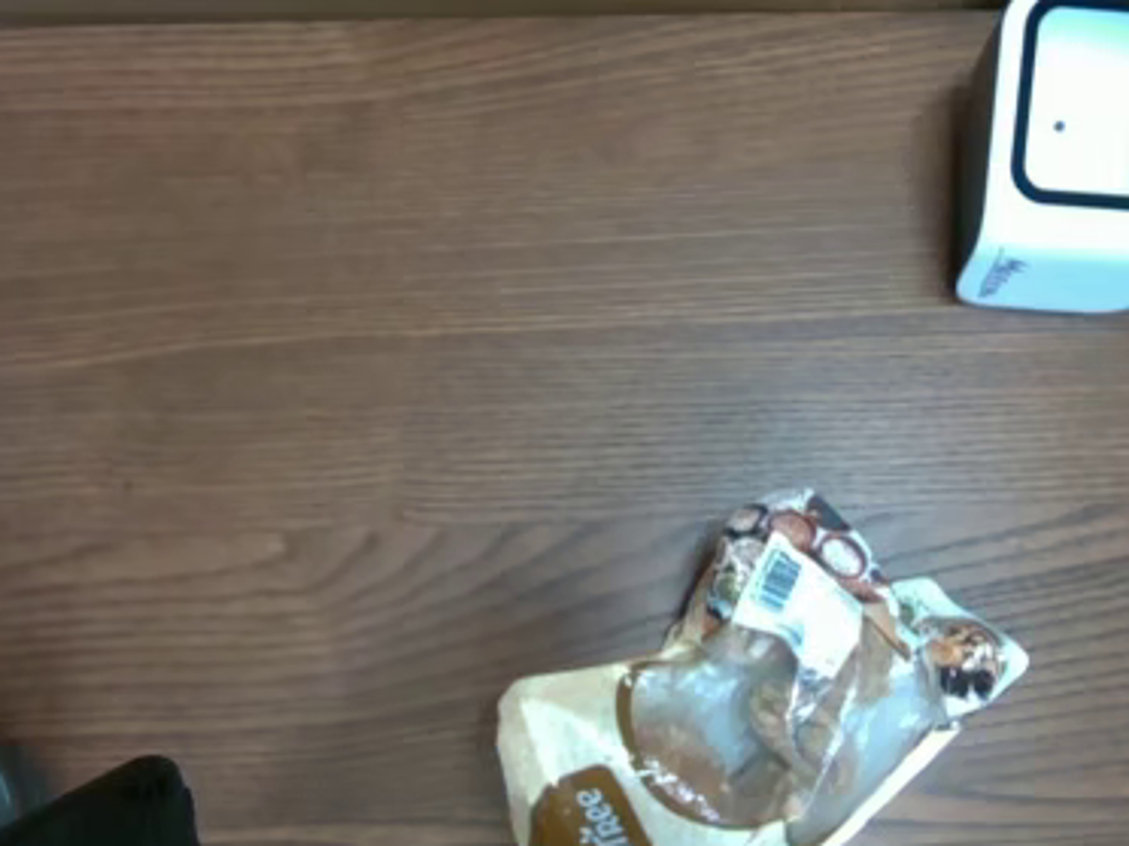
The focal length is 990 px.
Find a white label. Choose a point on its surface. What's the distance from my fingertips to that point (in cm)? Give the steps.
Where the fingertips would meet: at (689, 820), depth ~ 9.5 cm
White label: at (793, 604), depth ~ 38.4 cm
Ahead = object depth - fingertip depth = 38.4 - 9.5 = 28.9 cm
Right of the fingertips ~ 3.7 cm
Down from the fingertips ~ 1.8 cm
Total distance = sqrt(ahead**2 + right**2 + down**2) = sqrt(28.9**2 + 3.7**2 + 1.8**2) = 29.2 cm
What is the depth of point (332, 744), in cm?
41.4
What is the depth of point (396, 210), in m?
0.463
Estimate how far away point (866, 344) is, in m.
0.458
